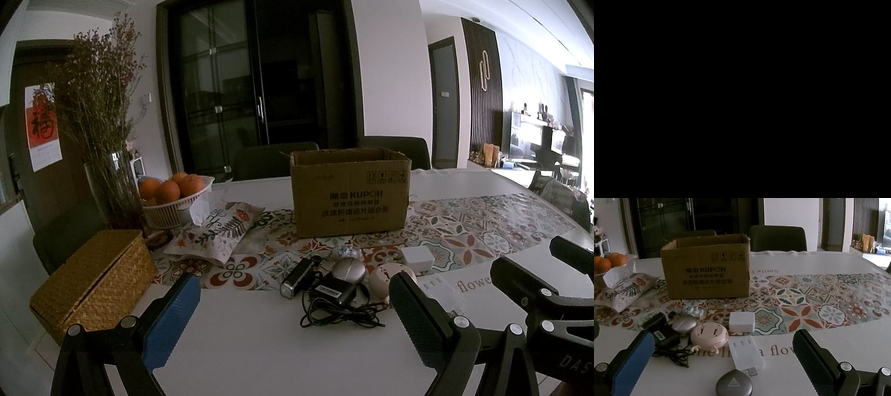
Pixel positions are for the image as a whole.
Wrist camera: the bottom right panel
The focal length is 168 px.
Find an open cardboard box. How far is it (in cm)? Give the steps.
Position in the image: (708, 269)
Opposite edges: (662, 268), (750, 265)
Span in the image = √((750 − 662)² + (268 − 265)²) = 88 px
Physical span ≈ 22.5 cm
Depth = focal length × physical span / span in the image = 168 × 22.5 / 88 = 43.0 cm
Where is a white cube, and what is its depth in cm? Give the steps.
Position in the image: (742, 322)
Opposite edges: (729, 322), (755, 322)
Span in the image = 755 − 729 = 26 px
Physical span ≈ 5.4 cm
Depth = focal length × physical span / span in the image = 168 × 5.4 / 26 = 34.9 cm
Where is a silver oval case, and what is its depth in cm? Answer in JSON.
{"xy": [684, 325], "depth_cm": 33.4}
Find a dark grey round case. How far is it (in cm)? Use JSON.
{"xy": [734, 387], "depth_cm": 20.2}
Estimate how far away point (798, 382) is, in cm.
21.7
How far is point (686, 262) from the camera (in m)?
0.411
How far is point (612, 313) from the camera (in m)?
0.423
